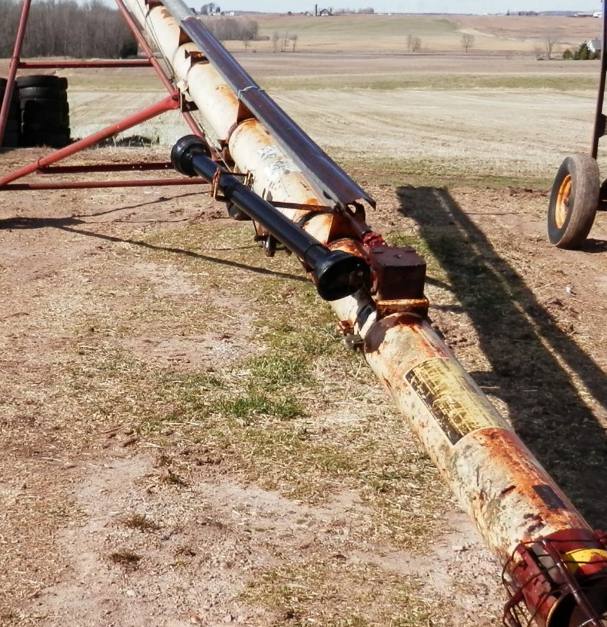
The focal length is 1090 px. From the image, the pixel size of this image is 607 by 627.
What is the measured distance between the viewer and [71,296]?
887 centimetres

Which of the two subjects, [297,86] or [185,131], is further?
[297,86]

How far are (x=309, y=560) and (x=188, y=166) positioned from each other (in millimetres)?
3686

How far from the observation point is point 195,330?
7.99 meters

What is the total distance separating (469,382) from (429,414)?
246mm

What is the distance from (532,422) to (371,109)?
2086cm

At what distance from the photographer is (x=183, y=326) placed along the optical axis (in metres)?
8.08

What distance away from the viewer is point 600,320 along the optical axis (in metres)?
8.31

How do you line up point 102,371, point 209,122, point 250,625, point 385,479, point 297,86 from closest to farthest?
point 250,625, point 385,479, point 102,371, point 209,122, point 297,86

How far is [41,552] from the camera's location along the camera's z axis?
4.81 meters

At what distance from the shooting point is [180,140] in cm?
761

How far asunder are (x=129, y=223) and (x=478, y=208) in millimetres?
3954

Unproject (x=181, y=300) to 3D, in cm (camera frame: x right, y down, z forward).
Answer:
(-96, -10, 877)

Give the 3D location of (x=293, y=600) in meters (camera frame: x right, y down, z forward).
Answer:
(-0.04, 1.17, 4.42)

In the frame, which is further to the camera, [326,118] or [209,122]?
[326,118]

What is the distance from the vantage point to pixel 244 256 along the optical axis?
1019 cm

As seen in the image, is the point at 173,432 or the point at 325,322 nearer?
the point at 173,432

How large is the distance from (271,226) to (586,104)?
24708 mm

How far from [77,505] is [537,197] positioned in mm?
9258

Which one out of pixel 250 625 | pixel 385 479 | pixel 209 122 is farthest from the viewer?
pixel 209 122

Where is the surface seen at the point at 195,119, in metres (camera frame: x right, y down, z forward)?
(-1.07, -1.93, 11.05)

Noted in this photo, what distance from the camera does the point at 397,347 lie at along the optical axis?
471 centimetres

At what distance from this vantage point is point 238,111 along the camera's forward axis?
27.2 ft
